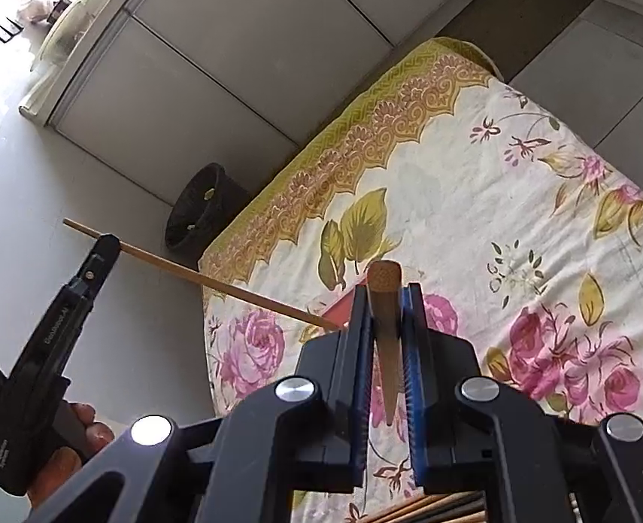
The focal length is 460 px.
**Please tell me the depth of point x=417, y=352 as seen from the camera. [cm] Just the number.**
9.4

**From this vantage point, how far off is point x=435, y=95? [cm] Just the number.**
61.6

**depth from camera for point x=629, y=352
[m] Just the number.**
0.309

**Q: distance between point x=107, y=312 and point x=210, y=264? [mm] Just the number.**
272

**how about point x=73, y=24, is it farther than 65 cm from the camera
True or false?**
true

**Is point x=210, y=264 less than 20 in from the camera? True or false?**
false

